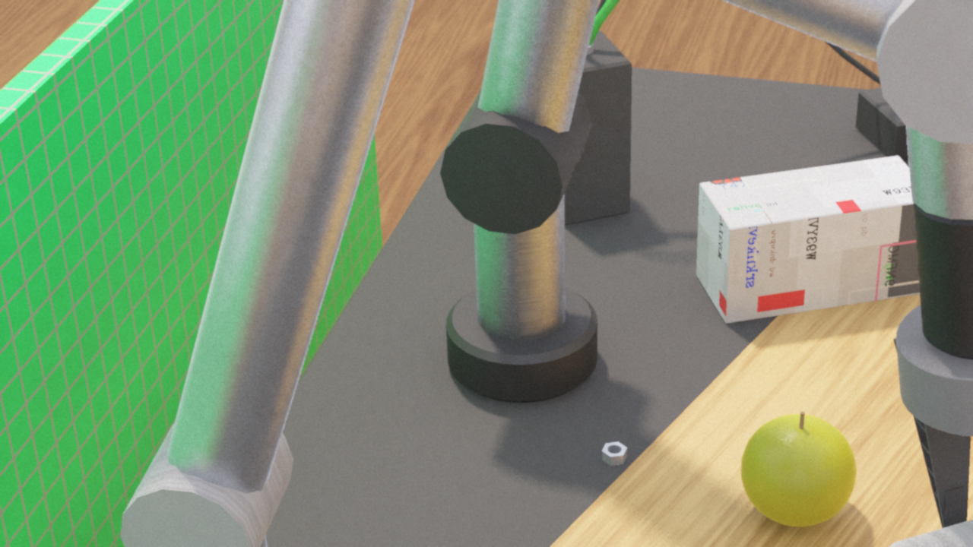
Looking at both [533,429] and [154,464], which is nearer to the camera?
[154,464]

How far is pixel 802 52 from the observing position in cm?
309.5

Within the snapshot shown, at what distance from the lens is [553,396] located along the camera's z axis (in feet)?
3.65

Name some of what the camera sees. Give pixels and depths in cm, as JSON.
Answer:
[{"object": "box", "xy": [807, 239], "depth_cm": 116.0}]

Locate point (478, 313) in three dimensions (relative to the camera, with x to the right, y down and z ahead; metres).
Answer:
(-0.005, 0.024, 1.124)

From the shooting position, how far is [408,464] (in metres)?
1.07

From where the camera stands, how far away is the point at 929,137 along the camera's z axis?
698mm

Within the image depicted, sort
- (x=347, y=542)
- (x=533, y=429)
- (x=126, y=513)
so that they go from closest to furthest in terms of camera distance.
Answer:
1. (x=126, y=513)
2. (x=347, y=542)
3. (x=533, y=429)

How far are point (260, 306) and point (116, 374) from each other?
41.2 centimetres

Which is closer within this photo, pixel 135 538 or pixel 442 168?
pixel 135 538

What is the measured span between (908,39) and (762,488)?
38.0cm

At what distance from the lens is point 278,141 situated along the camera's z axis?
746mm

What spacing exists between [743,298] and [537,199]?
19.8 cm

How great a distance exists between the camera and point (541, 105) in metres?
1.02

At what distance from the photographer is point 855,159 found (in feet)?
4.47

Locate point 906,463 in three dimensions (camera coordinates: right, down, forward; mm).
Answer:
(241, 109, 1053)

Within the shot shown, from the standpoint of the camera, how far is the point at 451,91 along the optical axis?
9.870 feet

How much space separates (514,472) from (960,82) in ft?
1.51
